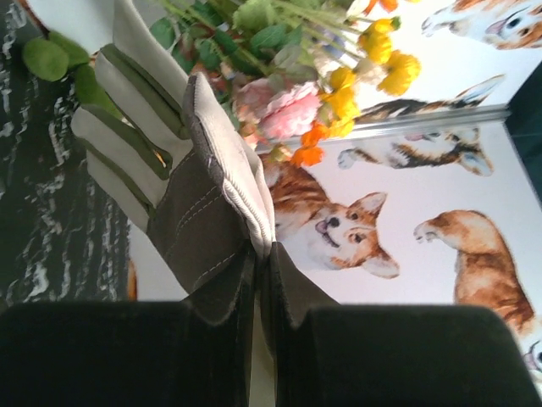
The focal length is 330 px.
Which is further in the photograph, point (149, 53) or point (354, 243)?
point (354, 243)

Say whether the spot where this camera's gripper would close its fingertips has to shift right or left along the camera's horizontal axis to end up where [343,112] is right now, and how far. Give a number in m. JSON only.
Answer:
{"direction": "right", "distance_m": 0.101}

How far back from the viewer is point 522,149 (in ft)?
2.627

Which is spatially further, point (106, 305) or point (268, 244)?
point (268, 244)

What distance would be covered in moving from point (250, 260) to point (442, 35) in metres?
0.724

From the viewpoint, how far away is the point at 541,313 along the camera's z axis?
2.177 ft

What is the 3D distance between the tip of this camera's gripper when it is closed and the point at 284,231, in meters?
0.636

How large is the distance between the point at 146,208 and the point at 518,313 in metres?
0.784

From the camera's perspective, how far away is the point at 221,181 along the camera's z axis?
0.379ft

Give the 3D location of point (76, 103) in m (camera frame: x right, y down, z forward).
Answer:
(-0.323, -0.176, 0.565)

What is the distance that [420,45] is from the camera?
0.657 m

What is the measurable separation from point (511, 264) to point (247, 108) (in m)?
0.679

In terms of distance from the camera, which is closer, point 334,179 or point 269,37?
point 269,37

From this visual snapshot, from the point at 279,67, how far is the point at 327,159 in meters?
0.511

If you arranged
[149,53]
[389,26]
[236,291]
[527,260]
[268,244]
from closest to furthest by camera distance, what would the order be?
[236,291], [268,244], [149,53], [389,26], [527,260]

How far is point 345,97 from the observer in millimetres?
420

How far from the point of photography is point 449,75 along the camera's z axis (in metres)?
0.736

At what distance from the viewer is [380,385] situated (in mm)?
29

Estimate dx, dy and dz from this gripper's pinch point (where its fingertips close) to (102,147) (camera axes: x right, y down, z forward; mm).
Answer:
(-86, -50, 27)

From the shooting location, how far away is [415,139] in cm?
84.2

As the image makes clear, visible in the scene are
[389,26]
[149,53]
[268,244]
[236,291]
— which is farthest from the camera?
[389,26]

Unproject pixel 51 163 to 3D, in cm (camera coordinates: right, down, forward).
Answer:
(-31.0, -6.3, 47.7)

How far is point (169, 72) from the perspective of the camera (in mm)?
172

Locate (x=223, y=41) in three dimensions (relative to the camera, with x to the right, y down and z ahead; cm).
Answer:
(-4.3, -17.7, 35.4)

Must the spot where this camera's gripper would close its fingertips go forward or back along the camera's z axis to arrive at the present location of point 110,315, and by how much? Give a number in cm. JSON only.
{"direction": "back", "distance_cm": 11.6}

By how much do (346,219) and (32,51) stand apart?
0.650 m

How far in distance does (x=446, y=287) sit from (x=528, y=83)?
1.737ft
